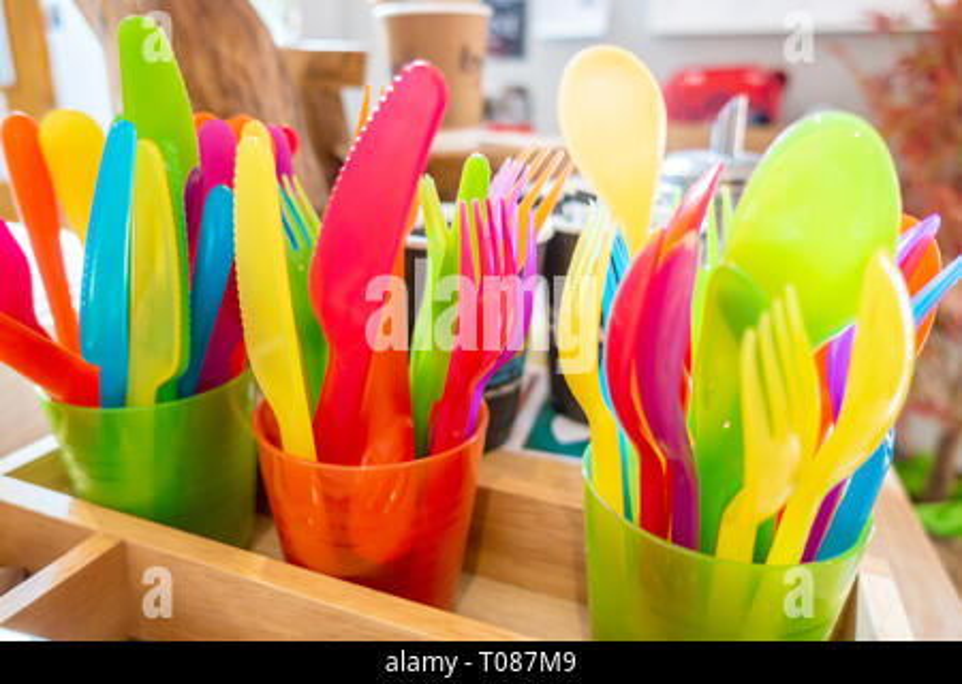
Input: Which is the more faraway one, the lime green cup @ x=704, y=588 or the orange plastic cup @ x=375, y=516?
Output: The orange plastic cup
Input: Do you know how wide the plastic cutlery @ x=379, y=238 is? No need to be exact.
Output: 1 in
